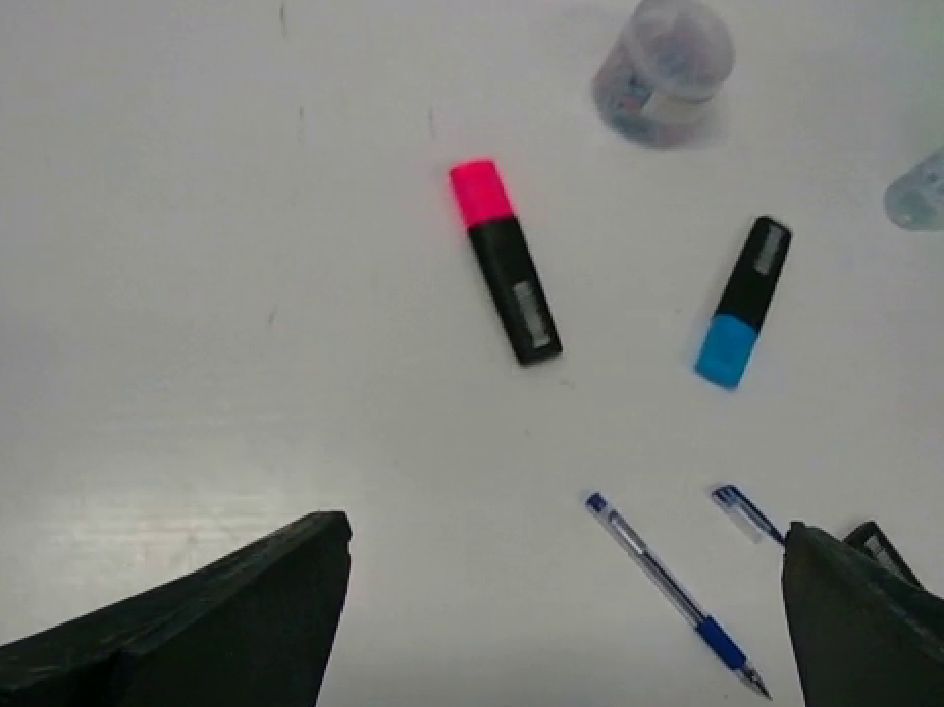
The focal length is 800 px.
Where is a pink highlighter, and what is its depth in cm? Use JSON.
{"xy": [504, 263], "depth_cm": 39.1}
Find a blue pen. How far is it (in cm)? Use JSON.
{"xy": [677, 595], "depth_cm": 39.9}
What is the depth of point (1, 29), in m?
0.353
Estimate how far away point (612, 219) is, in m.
0.432
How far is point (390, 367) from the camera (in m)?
0.378
